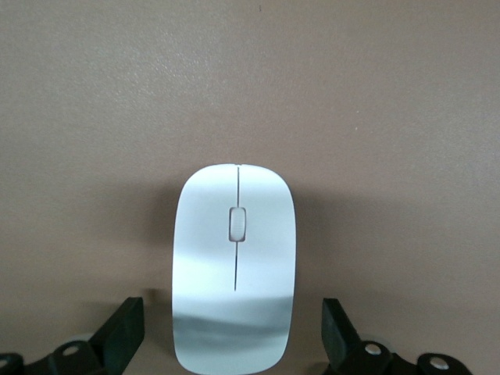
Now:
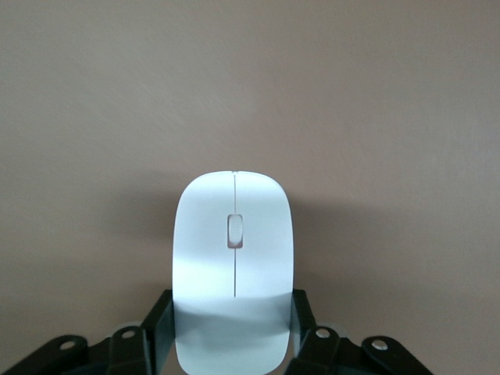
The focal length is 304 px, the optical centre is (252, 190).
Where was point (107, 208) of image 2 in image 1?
[27, 137]
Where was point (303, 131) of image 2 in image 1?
[294, 38]
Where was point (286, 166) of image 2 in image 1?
[271, 86]
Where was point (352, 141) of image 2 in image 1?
[360, 53]
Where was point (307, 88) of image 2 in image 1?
out of view
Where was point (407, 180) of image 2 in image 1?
[432, 109]
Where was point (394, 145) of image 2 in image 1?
[415, 62]
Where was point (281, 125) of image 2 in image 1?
[264, 28]
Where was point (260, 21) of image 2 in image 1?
out of view
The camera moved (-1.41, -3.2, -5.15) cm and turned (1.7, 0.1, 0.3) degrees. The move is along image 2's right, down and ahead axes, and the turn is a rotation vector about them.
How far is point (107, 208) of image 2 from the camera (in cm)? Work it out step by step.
In image 1: (27, 137)
Lens distortion: small
Without the rotation = (27, 137) rotated by (-1.7, -0.1, -0.3) degrees = (27, 147)
Shift in x = 27 − 107 = -80 px
Pixels from centre = 27 − 252 = -225 px
Depth = (focal length × move right − pixels from centre × move ahead) ÷ shift = (304 × (-1.41) − (-225) × (-5.15)) ÷ (-80) = (-428.64 − 1158.75) ÷ (-80) = -1587.39 ÷ (-80) = 19.8 cm
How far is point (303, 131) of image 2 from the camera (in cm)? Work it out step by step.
In image 1: (294, 38)
Lens distortion: small
Without the rotation = (294, 38) rotated by (-1.7, -0.1, -0.3) degrees = (292, 49)
Shift in y = 49 − 131 = -82 px
Pixels from centre = 49 − 190 = -141 px
Depth = (focal length × move down − pixels from centre × move ahead) ÷ shift = (304 × (-3.2) − (-141) × (-5.15)) ÷ (-82) = (-972.8 − 726.15) ÷ (-82) = -1698.95 ÷ (-82) = 20.7 cm
